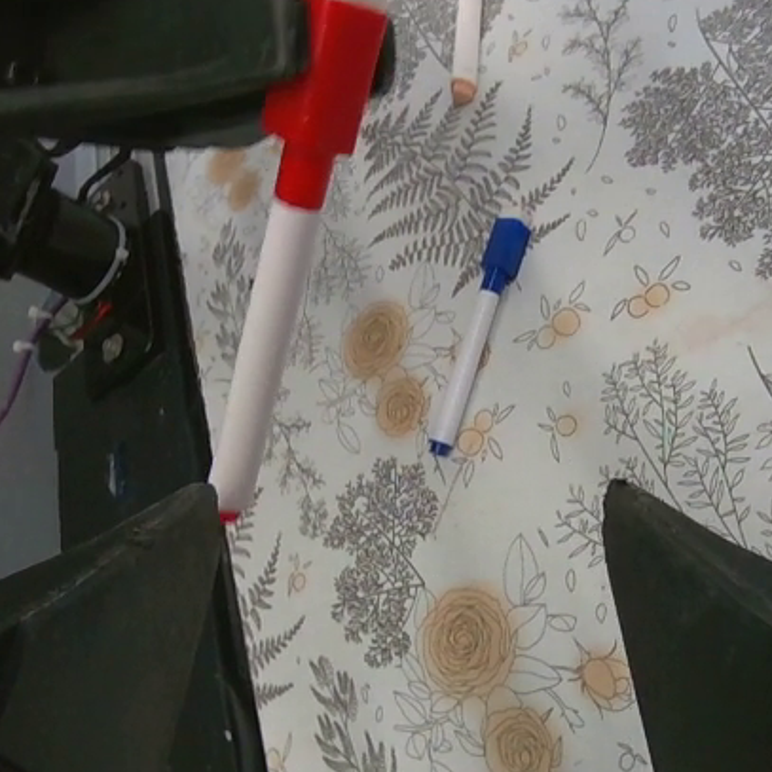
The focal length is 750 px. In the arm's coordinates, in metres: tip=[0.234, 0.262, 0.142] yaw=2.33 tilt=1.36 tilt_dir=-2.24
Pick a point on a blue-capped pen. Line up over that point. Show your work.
Blue-capped pen: at (513, 234)
Where the gripper would land: (634, 601)
Gap right in the image ~ -0.029 m
Gap up in the image ~ 0.151 m
Image right, in the arm's axes = (cos(yaw), sin(yaw)) = (cos(2.33), sin(2.33)) = (-0.688, 0.725)
Image up, in the arm's axes = (-sin(yaw), cos(yaw)) = (-0.725, -0.688)
Move = gap right * image right + gap up * image up = -0.029 * (-0.688, 0.725) + 0.151 * (-0.725, -0.688) = (-0.090, -0.125) m
Goal = tip + move = (0.234, 0.262) + (-0.090, -0.125) = (0.144, 0.137) m
Distance to move = sqrt((-0.090)**2 + (-0.125)**2) = 0.154 m
Lined up to begin with (within 0.02 m)? 0.154 >= 0.02, so no
